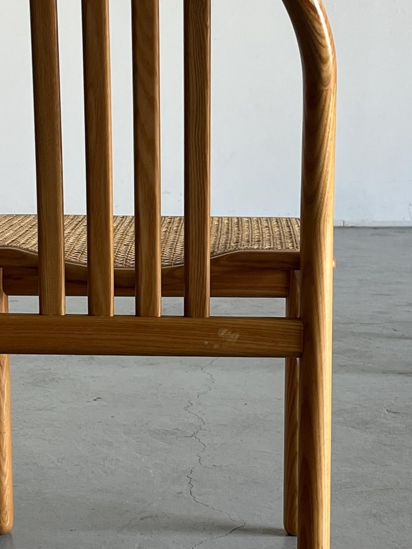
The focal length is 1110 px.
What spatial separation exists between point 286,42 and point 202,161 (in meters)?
3.41

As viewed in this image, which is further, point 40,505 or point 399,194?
point 399,194

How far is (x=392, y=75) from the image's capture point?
175 inches

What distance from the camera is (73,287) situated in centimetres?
126

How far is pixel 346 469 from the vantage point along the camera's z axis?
173cm

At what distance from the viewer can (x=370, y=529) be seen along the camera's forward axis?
1498mm

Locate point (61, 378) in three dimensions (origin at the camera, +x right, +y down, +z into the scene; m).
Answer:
(-0.29, 0.21, 2.29)

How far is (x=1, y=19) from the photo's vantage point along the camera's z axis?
4438 millimetres

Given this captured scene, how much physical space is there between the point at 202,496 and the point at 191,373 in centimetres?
72

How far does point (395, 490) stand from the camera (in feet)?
5.38

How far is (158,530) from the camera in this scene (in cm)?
151

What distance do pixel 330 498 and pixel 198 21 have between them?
2.09 feet

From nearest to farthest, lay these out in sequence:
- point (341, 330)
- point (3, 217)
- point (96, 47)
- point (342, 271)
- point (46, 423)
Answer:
1. point (96, 47)
2. point (3, 217)
3. point (46, 423)
4. point (341, 330)
5. point (342, 271)

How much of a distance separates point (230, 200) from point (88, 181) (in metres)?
3.40

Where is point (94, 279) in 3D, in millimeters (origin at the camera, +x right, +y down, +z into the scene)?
(-116, 6, 1175)

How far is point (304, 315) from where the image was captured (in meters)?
1.14

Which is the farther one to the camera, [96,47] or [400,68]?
[400,68]

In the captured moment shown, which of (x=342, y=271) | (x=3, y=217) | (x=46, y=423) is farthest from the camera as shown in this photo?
(x=342, y=271)

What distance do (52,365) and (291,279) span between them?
1.23 meters

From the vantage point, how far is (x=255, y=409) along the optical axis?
2.07m

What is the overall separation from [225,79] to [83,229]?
10.3 feet

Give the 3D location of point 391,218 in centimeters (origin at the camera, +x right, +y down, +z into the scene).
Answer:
(76, -23, 452)

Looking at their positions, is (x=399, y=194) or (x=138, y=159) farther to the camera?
(x=399, y=194)
